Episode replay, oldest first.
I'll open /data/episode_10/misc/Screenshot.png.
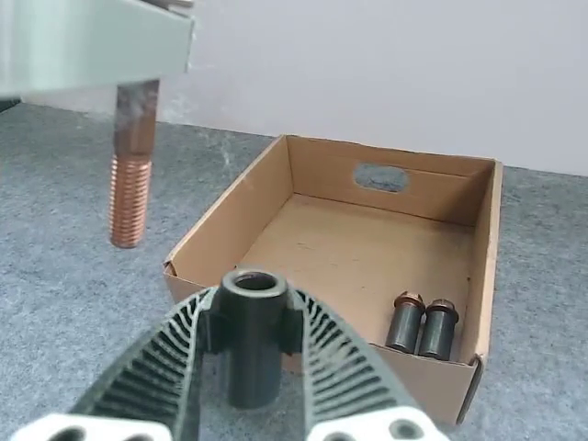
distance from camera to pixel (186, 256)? I'd say 26.5 cm.
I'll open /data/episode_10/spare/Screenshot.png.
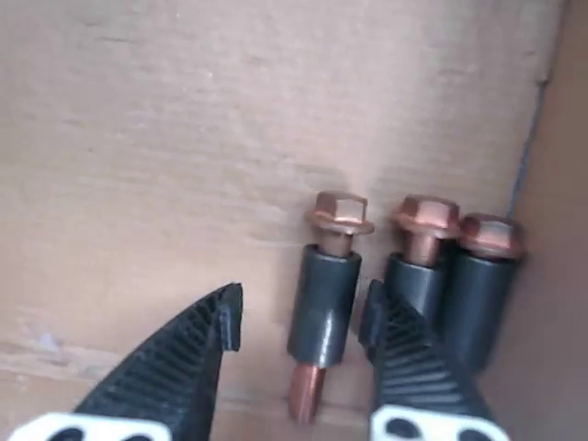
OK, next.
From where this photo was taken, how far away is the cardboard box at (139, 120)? Its depth is about 13.4 cm.
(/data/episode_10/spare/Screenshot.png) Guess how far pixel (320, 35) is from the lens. About 12.6 cm from the camera.
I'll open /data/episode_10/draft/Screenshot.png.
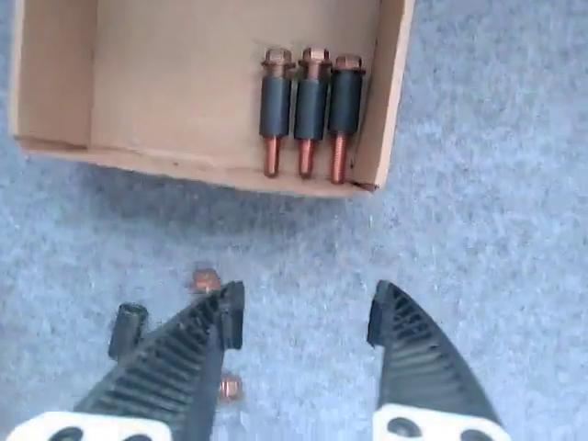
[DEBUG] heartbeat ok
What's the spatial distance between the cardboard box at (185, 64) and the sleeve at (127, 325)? 16.9 cm or so.
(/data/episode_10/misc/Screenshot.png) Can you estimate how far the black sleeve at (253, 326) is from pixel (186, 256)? ~16.6 cm
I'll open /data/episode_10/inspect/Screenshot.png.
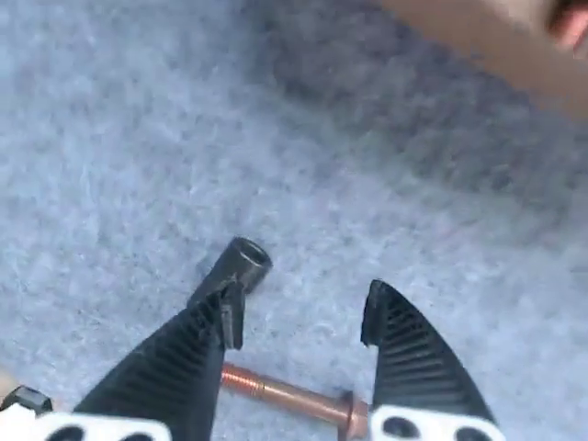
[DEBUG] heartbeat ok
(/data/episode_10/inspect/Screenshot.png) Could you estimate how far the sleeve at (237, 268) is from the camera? It's 16.3 cm away.
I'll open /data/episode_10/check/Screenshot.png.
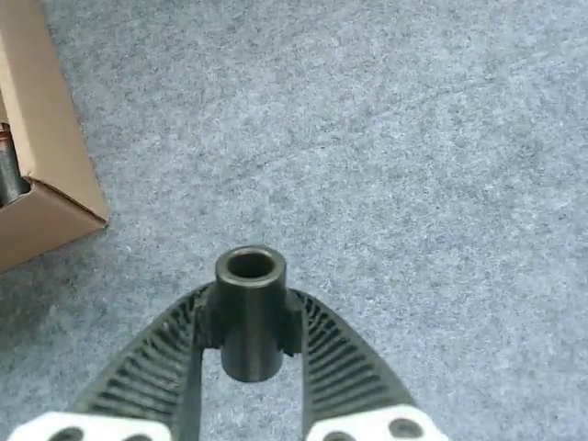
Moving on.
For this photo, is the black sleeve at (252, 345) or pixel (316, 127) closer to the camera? The black sleeve at (252, 345) is closer.
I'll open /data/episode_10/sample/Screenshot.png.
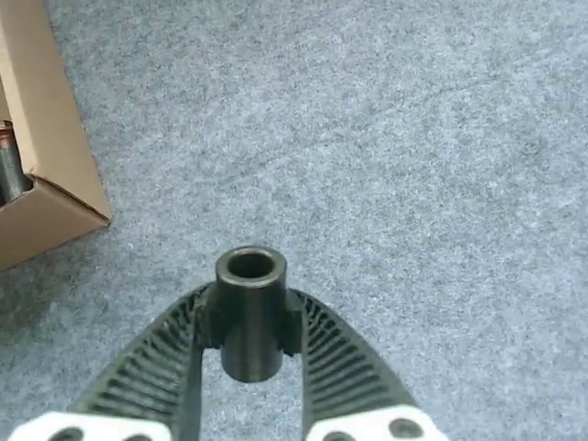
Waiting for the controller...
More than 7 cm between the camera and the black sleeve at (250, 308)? Yes.
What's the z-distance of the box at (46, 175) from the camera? 17.0 cm from the camera.
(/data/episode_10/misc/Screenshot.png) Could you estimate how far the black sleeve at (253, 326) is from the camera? I'd say 11.0 cm.
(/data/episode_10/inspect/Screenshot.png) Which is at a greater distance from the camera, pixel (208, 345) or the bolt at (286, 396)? The bolt at (286, 396), by depth.
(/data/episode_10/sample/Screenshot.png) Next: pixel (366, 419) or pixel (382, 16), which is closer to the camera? Closer: pixel (366, 419)
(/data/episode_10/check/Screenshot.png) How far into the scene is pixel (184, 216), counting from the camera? I'd say 23.0 cm.
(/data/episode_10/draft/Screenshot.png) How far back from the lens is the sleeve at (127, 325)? About 26.5 cm.
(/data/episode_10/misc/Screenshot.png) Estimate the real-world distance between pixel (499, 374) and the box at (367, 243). Best guess: 13.8 cm.
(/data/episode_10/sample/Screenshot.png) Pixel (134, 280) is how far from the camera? Looks like 22.3 cm.
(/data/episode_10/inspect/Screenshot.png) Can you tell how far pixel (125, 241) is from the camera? Approximately 17.3 cm.
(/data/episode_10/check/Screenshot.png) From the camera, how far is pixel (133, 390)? Pixel (133, 390) sits about 8.4 cm away.
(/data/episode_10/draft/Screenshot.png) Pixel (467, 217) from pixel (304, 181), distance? About 10.5 cm apart.
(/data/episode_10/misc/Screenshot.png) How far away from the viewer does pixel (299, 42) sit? Approximately 43.6 cm.
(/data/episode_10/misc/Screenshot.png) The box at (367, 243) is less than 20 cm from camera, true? No.
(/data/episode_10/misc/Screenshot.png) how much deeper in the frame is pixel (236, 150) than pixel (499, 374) by 27.0 cm
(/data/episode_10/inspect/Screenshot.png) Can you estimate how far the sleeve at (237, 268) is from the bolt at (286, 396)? Approximately 6.2 cm.
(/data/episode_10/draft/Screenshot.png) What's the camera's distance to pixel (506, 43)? Maybe 24.8 cm.
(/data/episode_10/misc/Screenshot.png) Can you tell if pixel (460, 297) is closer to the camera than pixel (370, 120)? Yes.
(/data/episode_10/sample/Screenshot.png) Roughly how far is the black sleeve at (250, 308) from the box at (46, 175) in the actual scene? Best guess: 11.7 cm.
